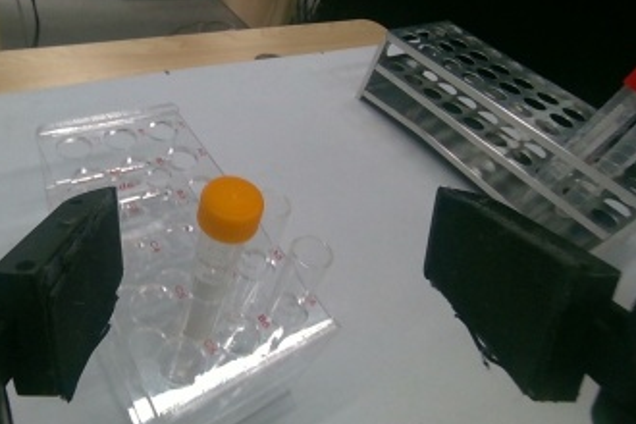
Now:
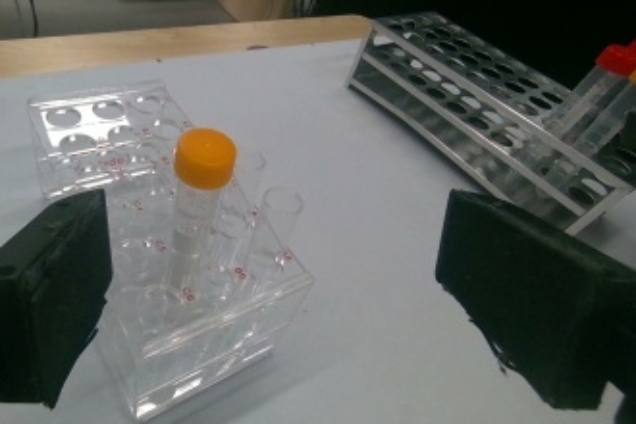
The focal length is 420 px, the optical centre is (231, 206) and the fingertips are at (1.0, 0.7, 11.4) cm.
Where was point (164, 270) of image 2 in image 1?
[184, 317]
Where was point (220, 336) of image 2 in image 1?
[242, 388]
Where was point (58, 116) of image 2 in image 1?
[68, 145]
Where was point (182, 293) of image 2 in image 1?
[203, 345]
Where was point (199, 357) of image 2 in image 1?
[221, 409]
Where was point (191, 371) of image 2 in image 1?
[212, 420]
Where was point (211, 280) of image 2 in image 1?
[232, 328]
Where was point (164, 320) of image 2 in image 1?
[185, 370]
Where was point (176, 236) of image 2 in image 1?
[197, 283]
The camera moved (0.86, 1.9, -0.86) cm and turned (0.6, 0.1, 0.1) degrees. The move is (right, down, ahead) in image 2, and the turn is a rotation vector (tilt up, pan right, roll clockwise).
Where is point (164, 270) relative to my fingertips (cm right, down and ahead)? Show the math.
Match in image 1: (184, 317)
Lens distortion: small
Corrected for the turn = (184, 317) rotated by (-0.6, -0.1, -0.1) degrees = (183, 322)
Disparity in y = 322 − 270 = 52 px
Pixels from centre = 322 − 206 = 116 px
Depth = (focal length × move down − pixels from centre × move ahead) / disparity = (420 × 1.9 − 116 × (-0.86)) / 52 = (798 − (-99.76)) / 52 = 897.76 / 52 = 17.3 cm
Right of the camera = (x − centre x) × depth / focal length = (164 − 231) × 17.3 / 420 = -2.8 cm
Down from the camera = (y − centre y) × depth / focal length = (270 − 206) × 17.3 / 420 = 2.6 cm
From the fingertips = (right, down, depth) − fingertips = (-2.8, 2.6, 17.3) − (1.0, 0.7, 11.4) = (-3.8, 1.9, 5.9) cm
Between the fingers? no
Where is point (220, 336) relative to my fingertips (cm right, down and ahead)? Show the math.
Match in image 1: (242, 388)
Lens distortion: small
Corrected for the turn = (242, 388) rotated by (-0.6, -0.1, -0.1) degrees = (242, 393)
Disparity in y = 393 − 336 = 57 px
Pixels from centre = 393 − 206 = 187 px
Depth = (focal length × move down − pixels from centre × move ahead) / disparity = (420 × 1.9 − 187 × (-0.86)) / 57 = (798 − (-160.82)) / 57 = 958.82 / 57 = 16.8 cm
Right of the camera = (x − centre x) × depth / focal length = (220 − 231) × 16.8 / 420 = -0.4 cm
Down from the camera = (y − centre y) × depth / focal length = (336 − 206) × 16.8 / 420 = 5.2 cm
From the fingertips = (right, down, depth) − fingertips = (-0.4, 5.2, 16.8) − (1.0, 0.7, 11.4) = (-1.4, 4.5, 5.4) cm
Between the fingers? no
